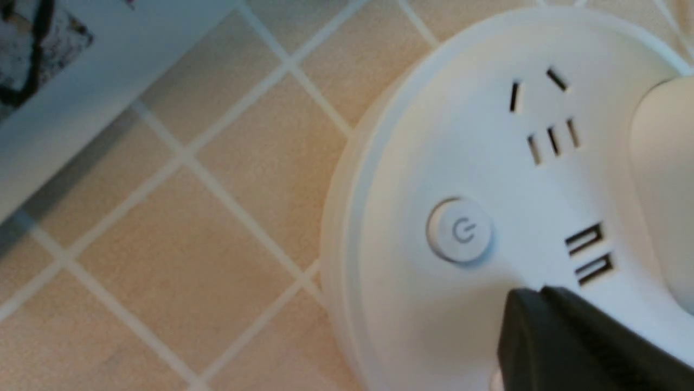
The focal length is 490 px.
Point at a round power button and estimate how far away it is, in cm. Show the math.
Position in the image: (458, 229)
Endpoints: (426, 230), (492, 230)
Apparent size = 492 − 426 = 66 px
Real size ≈ 1.6 cm
Depth = focal length × real size / apparent size = 490 × 1.6 / 66 = 11.9 cm
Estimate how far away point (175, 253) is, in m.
0.130
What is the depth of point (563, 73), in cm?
12.7
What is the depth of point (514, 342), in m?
0.109
